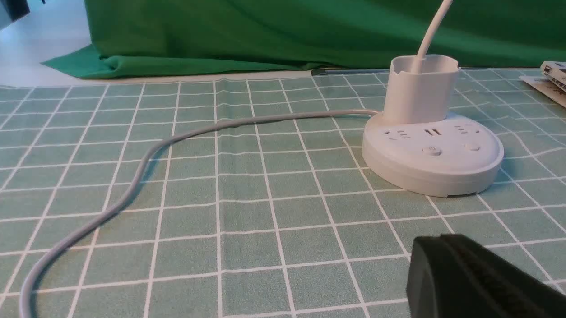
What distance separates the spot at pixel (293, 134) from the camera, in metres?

0.463 m.

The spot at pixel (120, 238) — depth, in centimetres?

32.4 cm.

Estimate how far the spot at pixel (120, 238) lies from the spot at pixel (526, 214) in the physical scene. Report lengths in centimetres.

34.4 cm.

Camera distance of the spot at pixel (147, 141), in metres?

0.445 m.

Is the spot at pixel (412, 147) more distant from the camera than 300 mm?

Yes.

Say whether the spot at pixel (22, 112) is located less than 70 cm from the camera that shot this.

Yes.

